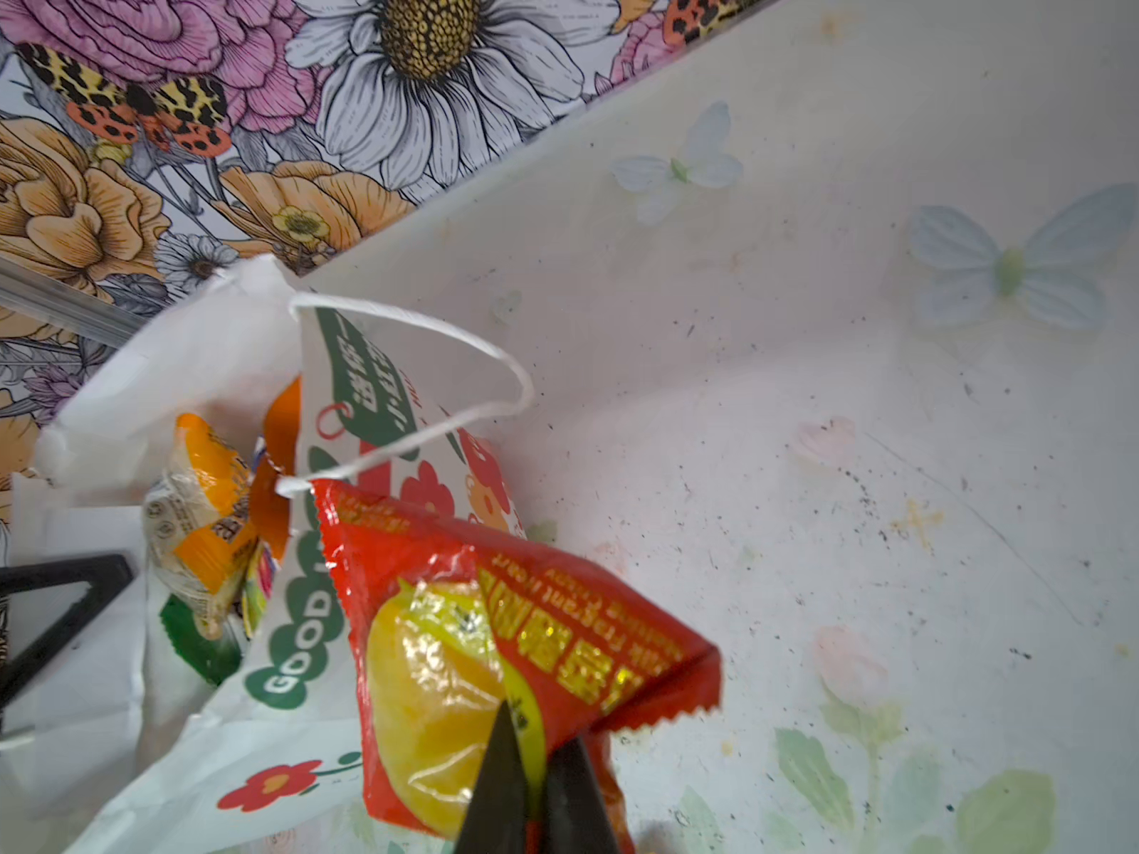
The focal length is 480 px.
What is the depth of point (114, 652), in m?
0.236
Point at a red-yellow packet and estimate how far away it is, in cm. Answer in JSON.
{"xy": [492, 667], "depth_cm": 8.3}
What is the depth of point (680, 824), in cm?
30.5
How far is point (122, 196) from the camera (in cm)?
54.7
